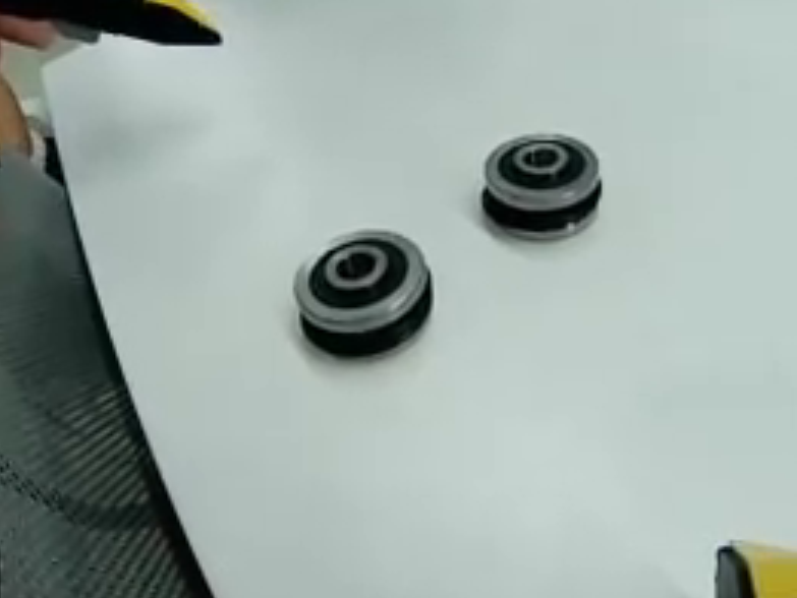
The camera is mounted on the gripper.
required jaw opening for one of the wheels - 43mm
